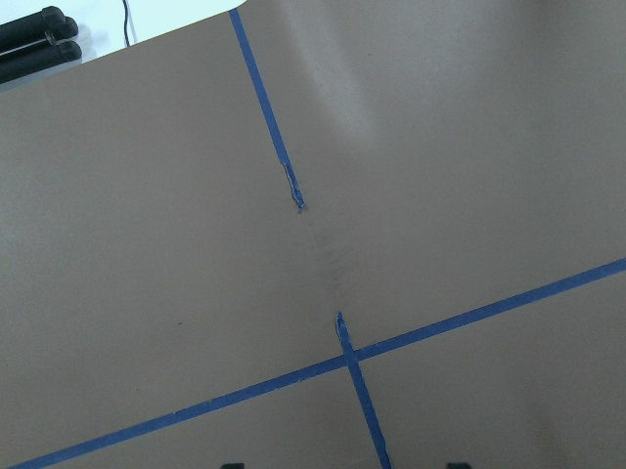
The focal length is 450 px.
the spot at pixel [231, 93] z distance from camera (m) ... 0.491
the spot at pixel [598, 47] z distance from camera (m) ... 0.453
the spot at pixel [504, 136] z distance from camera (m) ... 0.443
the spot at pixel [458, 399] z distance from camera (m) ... 0.390
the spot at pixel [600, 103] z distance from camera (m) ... 0.439
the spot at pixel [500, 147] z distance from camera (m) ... 0.440
